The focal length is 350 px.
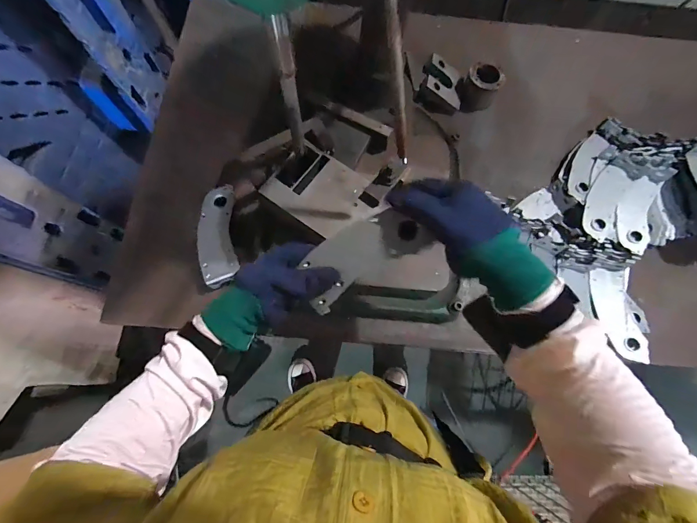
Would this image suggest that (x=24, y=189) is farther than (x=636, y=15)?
No

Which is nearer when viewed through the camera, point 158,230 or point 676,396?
point 158,230

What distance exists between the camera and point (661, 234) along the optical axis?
25.34 inches

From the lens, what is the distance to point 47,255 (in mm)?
679

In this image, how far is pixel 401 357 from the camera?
133.4 centimetres

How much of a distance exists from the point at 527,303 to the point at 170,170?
2.132 feet

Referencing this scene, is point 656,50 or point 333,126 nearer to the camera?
point 333,126

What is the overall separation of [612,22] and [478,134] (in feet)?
2.926

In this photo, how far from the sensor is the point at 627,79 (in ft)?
2.504

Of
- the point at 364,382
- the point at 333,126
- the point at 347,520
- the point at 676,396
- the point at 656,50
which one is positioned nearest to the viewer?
the point at 347,520

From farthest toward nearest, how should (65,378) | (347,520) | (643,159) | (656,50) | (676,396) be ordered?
(676,396) → (65,378) → (656,50) → (643,159) → (347,520)

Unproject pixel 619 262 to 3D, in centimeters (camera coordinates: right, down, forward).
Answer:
(49.7, 0.2, 61.8)

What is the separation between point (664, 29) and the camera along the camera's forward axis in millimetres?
1136

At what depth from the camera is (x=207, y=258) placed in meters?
0.603

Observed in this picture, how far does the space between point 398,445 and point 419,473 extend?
0.120 m

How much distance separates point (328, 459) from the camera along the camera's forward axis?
0.249m

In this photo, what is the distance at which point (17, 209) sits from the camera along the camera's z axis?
603 mm

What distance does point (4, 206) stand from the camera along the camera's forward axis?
0.584 meters

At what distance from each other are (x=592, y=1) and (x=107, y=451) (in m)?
1.612

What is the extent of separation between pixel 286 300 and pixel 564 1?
1.395m

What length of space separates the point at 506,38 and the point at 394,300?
2.016 feet

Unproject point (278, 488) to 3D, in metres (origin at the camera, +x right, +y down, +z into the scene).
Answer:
(-0.043, 0.143, 0.221)

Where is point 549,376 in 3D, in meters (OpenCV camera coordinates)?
(0.179, 0.102, 0.302)
